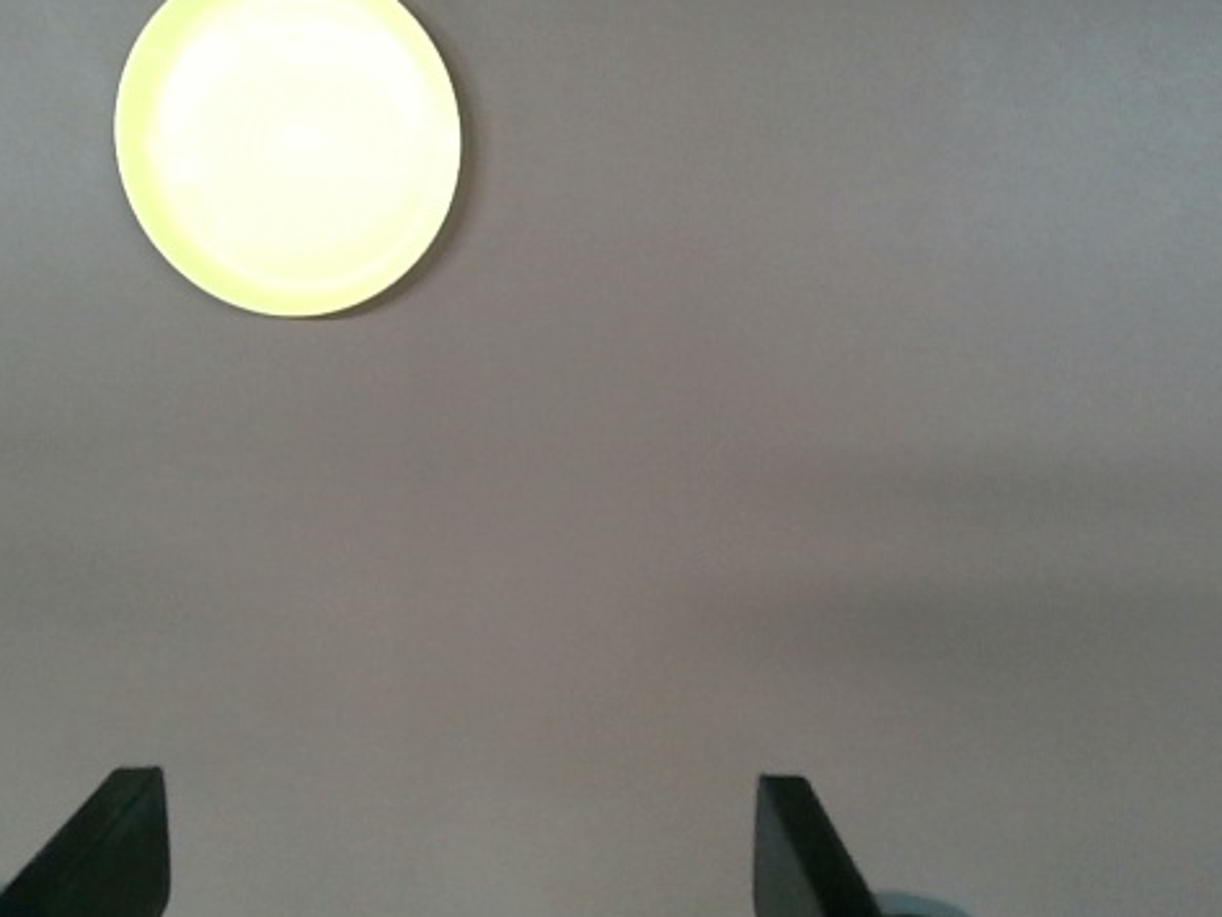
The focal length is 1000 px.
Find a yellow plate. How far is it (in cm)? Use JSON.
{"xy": [288, 130], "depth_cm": 54.3}
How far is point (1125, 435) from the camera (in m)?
0.555
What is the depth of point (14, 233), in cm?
56.2
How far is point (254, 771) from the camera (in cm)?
61.7
